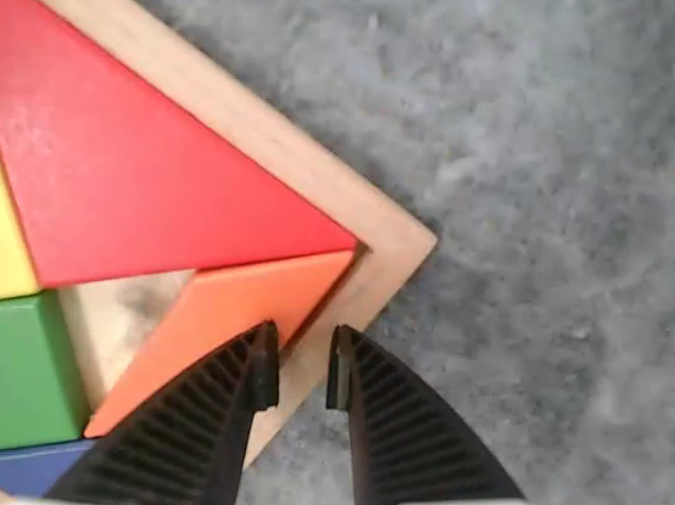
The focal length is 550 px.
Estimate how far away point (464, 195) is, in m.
0.121
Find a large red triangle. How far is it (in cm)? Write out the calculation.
Location: (127, 188)
Edge pixels: (33, 255), (156, 91)
Apparent span = √((156 - 33)² + (255 - 91)²) = 205 px
Physical span ≈ 4.3 cm
Depth = focal length × physical span / apparent span = 550 × 4.3 / 205 = 11.5 cm
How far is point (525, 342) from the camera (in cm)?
13.1
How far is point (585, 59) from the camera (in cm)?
11.3
